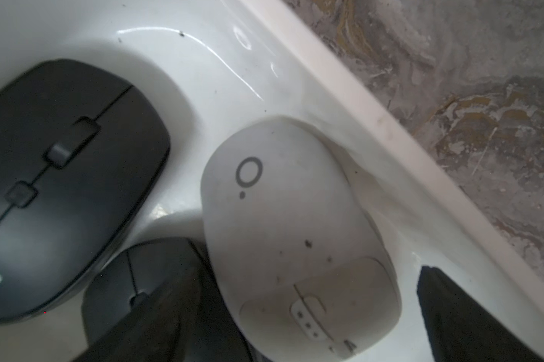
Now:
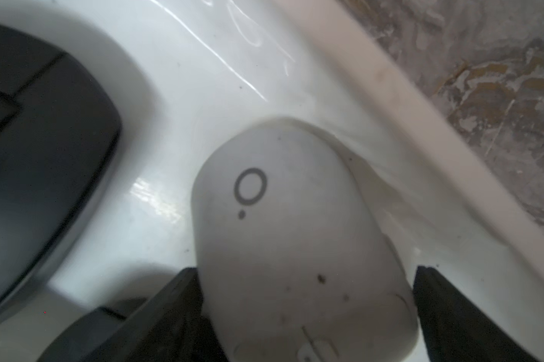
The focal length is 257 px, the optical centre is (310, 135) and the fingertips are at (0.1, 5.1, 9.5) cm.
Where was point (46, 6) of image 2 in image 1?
[114, 45]
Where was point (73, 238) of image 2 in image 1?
[125, 234]
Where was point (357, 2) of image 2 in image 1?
[362, 45]
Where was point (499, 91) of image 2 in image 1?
[483, 120]
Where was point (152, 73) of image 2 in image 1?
[194, 99]
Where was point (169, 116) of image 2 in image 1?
[205, 134]
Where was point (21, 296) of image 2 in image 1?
[82, 283]
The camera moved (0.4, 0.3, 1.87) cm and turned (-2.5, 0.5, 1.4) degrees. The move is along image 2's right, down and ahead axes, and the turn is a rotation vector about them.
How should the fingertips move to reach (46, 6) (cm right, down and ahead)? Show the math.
Match in image 1: (114, 45)
Lens distortion: small
Corrected for the turn = (114, 45) rotated by (2.5, -0.5, -1.4) degrees = (105, 37)
Disparity in x = 105 - 46 = 59 px
Pixels from centre = 105 - 310 = -205 px
Depth = (focal length * move right - pixels from centre * move ahead) / disparity = (257 * 0.4 - (-205) * 1.87) / 59 = (102.8 - (-383.35)) / 59 = 486.15 / 59 = 8.2 cm
Right of the camera ~ -8.5 cm
Down from the camera ~ -3.9 cm
Offset = (right, down, depth) - fingertips = (-8.5, -3.9, 8.2) - (0.1, 5.1, 9.5) = (-8.6, -9.0, -1.3) cm
Between the fingers? no
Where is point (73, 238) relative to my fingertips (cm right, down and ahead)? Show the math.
Match in image 1: (125, 234)
Lens distortion: small
Corrected for the turn = (125, 234) rotated by (2.5, -0.5, -1.4) degrees = (127, 226)
Disparity in x = 127 - 73 = 54 px
Pixels from centre = 127 - 310 = -183 px
Depth = (focal length * move right - pixels from centre * move ahead) / disparity = (257 * 0.4 - (-183) * 1.87) / 54 = (102.8 - (-342.21)) / 54 = 445.01 / 54 = 8.2 cm
Right of the camera ~ -7.6 cm
Down from the camera ~ 3.1 cm
Offset = (right, down, depth) - fingertips = (-7.6, 3.1, 8.2) - (0.1, 5.1, 9.5) = (-7.7, -2.0, -1.3) cm
Between the fingers? no
